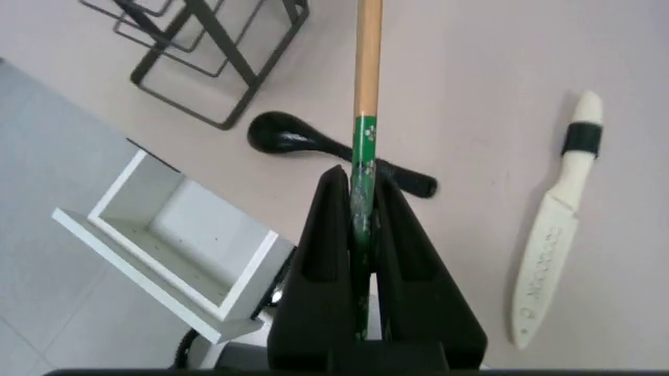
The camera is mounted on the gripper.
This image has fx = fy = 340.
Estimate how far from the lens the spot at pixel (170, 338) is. 101.3 cm
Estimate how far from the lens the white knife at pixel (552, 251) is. 24.1 cm
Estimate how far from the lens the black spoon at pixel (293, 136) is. 27.2 cm
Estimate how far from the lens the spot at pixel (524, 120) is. 28.2 cm
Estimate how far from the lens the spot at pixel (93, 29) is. 35.8 cm
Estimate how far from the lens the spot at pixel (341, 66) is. 31.5 cm
